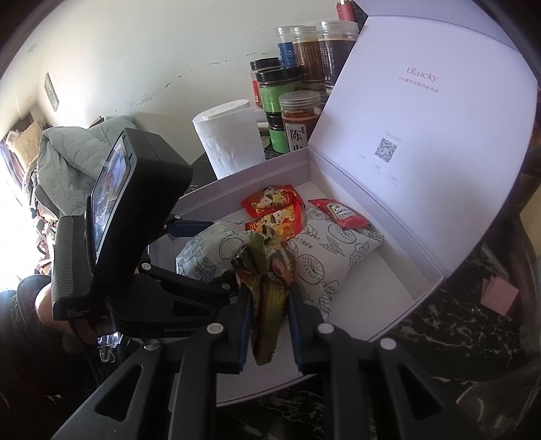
### How far is the spot at pixel [163, 237] away from the spot at pixel [402, 252]?
A: 414mm B: 282mm
B

### Does the spot at pixel [402, 252] fall at a range of less than 300mm from the camera?
A: No B: Yes
B

### Which one is more distant from the lens: the spot at pixel [423, 363] or the spot at pixel [155, 200]?
A: the spot at pixel [423, 363] B: the spot at pixel [155, 200]
A

### The spot at pixel [124, 331] to the spot at pixel [155, 200], how far?
A: 41mm B: 78mm
B

### I'd like the distance from the camera to the spot at pixel [224, 91].
A: 722mm B: 437mm
B

### Looking at this photo, is the spot at pixel [226, 317] farther from the camera than the spot at pixel [163, 237]?
A: Yes B: No
B

### Next, the distance between the spot at pixel [226, 317] and the spot at pixel [423, 363].
A: 180mm B: 110mm
A

### The spot at pixel [124, 331] is less than 51mm from camera, true?
A: No B: Yes
A

